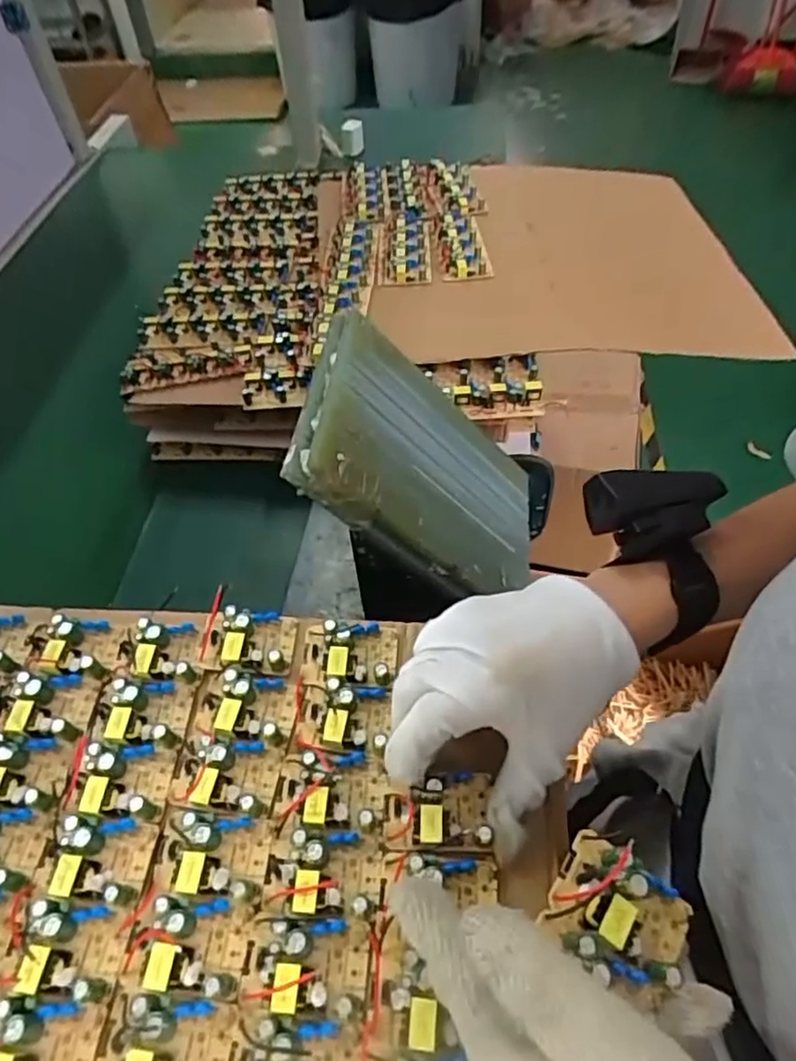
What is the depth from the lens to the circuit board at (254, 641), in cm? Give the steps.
Edges: (200, 647), (292, 661)
Physical size across the line of sight ≈ 5.2 cm
Apparent size = √((292 − 200)² + (661 − 647)²) = 93 px
Focal length ≈ 650 px
Depth = focal length × physical size / apparent size = 650 × 5.2 / 93 = 36.3 cm
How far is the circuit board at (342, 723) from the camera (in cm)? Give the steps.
Edges: (297, 718), (388, 718)
Physical size across the line of sight ≈ 4.7 cm
Apparent size = 388 − 297 = 91 px
Depth = focal length × physical size / apparent size = 650 × 4.7 / 91 = 33.6 cm
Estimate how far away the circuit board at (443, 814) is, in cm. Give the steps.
Edges: (382, 832), (491, 832)
Physical size across the line of sight ≈ 5.1 cm
Apparent size = 491 − 382 = 109 px
Depth = focal length × physical size / apparent size = 650 × 5.1 / 109 = 30.4 cm
